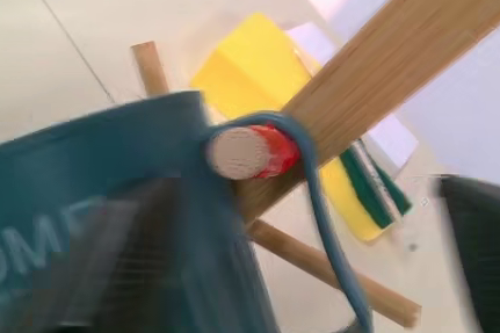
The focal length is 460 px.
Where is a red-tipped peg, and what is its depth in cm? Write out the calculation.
Position in the image: (253, 152)
Edges: (250, 124), (254, 177)
Size in the image = sqrt((254 - 250)^2 + (177 - 124)^2) = 53 px
Physical size ≈ 1.3 cm
Distance from the camera = focal length * physical size / size in the image = 460 * 1.3 / 53 = 11.3 cm
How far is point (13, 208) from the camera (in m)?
0.093
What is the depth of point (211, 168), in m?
0.119
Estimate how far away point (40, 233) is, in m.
0.094
